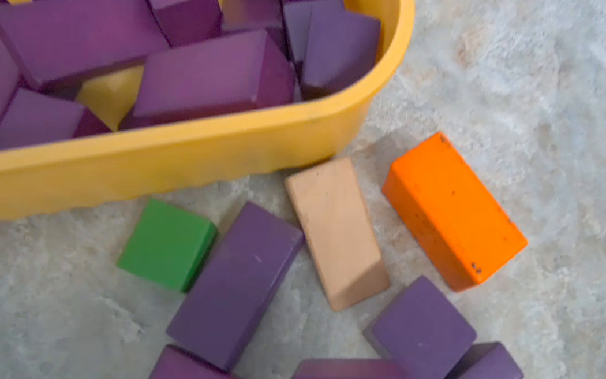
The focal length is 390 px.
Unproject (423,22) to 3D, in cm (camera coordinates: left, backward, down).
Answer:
(-7.1, -22.2, -9.0)

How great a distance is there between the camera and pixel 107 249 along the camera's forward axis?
18.6 cm

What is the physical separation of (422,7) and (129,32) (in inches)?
6.17

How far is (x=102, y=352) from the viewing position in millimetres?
172

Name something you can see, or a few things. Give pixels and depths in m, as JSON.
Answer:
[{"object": "tan bar", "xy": [337, 229], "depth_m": 0.169}, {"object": "green cube", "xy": [167, 246], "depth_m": 0.170}, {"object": "orange block", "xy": [455, 209], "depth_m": 0.154}]

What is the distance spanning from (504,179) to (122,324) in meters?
0.19

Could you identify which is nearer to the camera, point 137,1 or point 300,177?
point 300,177

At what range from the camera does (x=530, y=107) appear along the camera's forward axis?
0.20 metres

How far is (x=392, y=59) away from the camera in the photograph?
5.32 inches

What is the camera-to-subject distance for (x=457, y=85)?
8.16 inches

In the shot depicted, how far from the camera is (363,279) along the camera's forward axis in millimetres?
170

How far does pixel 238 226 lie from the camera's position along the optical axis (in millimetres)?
171

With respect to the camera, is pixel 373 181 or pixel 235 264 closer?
pixel 235 264

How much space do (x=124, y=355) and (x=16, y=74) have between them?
0.388 ft

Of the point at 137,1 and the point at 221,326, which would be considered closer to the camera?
the point at 221,326

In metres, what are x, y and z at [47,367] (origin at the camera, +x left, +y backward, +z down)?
(0.103, -0.171, 0.068)

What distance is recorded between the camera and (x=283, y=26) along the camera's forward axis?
0.19 m

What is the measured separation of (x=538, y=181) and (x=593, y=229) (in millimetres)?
35
